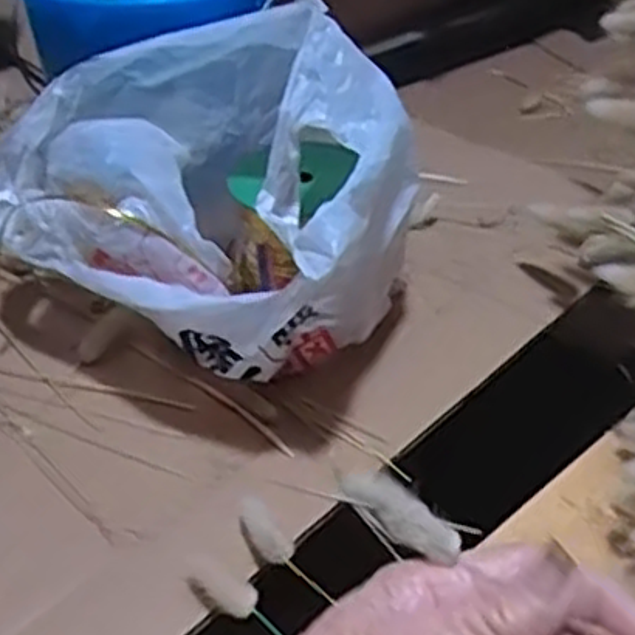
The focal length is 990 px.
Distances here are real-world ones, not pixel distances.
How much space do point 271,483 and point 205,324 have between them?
0.099 meters

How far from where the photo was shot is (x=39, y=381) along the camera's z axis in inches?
24.64

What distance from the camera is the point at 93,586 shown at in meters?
0.507

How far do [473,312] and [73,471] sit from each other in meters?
0.298

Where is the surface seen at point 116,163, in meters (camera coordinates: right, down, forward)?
(-0.117, -0.090, 0.570)

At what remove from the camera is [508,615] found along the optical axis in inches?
11.25

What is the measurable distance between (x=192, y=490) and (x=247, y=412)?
0.069 metres

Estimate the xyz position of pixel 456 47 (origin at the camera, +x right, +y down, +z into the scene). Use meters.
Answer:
(0.181, -0.353, 1.289)

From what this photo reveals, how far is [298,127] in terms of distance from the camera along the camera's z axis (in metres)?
0.536

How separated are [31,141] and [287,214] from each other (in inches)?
6.72

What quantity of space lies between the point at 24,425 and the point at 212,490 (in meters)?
0.131

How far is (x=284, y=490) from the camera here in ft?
1.828

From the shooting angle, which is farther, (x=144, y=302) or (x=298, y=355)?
(x=298, y=355)

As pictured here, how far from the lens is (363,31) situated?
1.120 metres

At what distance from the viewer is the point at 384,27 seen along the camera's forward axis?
1144 millimetres

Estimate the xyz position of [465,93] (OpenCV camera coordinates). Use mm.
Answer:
(187, -283, 1254)

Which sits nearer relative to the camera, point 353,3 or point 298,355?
point 298,355

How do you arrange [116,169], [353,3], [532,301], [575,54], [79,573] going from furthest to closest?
[575,54] > [353,3] > [532,301] > [116,169] > [79,573]

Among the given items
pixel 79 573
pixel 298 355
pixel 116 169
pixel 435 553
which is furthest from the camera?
pixel 298 355

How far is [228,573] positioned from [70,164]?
0.257m

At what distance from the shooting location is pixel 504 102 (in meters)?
1.233

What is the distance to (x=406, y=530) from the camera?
31.6cm

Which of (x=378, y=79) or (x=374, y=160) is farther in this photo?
(x=378, y=79)
